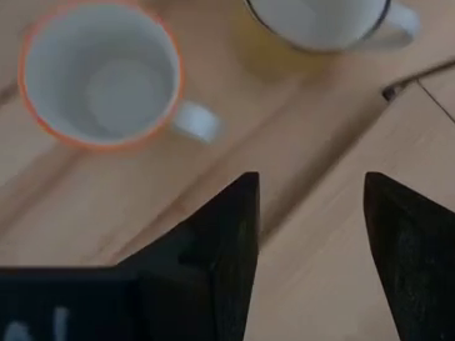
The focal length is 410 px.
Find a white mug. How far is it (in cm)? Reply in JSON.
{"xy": [118, 45], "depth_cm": 27.1}
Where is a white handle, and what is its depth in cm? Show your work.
Position in the image: (195, 120)
Opposite edges: (176, 111), (217, 132)
Apparent size = √((217 − 176)² + (132 − 111)²) = 46 px
True size ≈ 2.8 cm
Distance = focal length × true size ÷ apparent size = 410 × 2.8 ÷ 46 = 25.0 cm
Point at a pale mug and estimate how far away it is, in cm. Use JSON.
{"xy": [298, 20], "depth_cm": 35.9}
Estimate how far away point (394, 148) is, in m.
0.320
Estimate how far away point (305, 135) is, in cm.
35.0
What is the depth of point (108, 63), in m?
0.310
